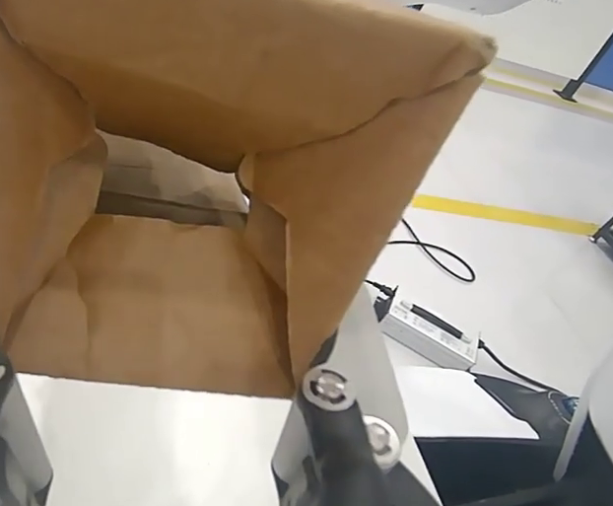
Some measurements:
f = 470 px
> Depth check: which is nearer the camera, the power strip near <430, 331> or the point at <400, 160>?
the point at <400, 160>
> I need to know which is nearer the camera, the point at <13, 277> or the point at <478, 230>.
the point at <13, 277>
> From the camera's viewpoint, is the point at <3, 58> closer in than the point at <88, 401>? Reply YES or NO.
YES
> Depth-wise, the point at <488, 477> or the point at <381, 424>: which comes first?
the point at <381, 424>
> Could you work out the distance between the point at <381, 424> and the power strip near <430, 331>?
131.3 cm
